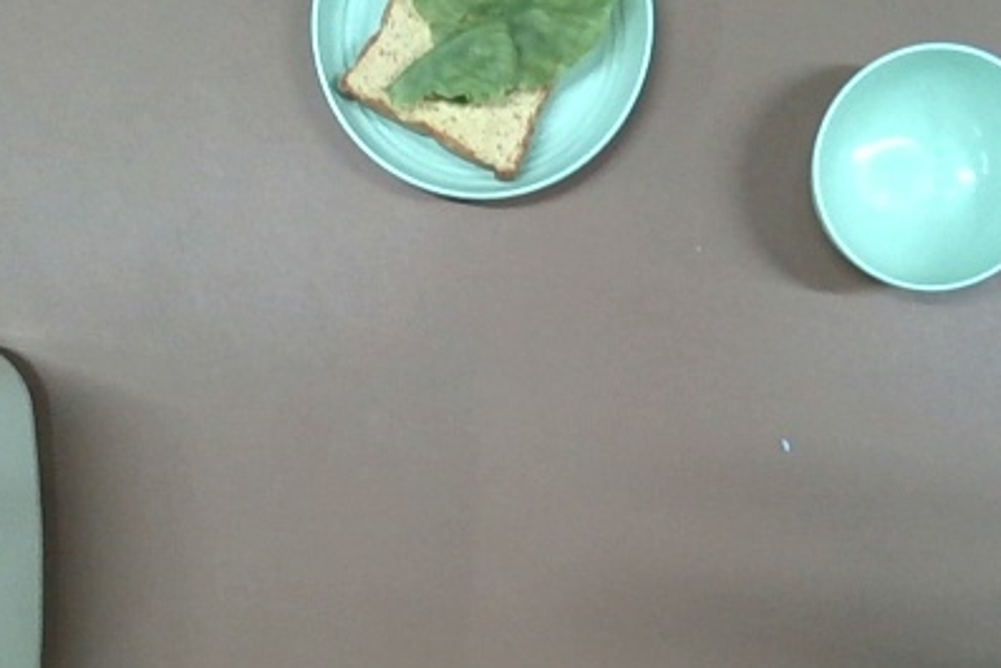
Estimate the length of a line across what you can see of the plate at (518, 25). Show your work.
True size ~ 19.8 cm
Edge pixels: (313, 25), (651, 25)
Size in the image = 651 - 313 = 338 px
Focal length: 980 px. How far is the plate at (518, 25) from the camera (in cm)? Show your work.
Distance = focal length * true size / size in the image = 980 * 19.8 / 338 = 57.4 cm
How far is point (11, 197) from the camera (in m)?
0.605
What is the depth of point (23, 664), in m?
0.597
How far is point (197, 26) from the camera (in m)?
0.592
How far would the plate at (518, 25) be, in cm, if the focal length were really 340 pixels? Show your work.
Distance = focal length * true size / size in the image = 340 * 19.8 / 338 = 19.9 cm
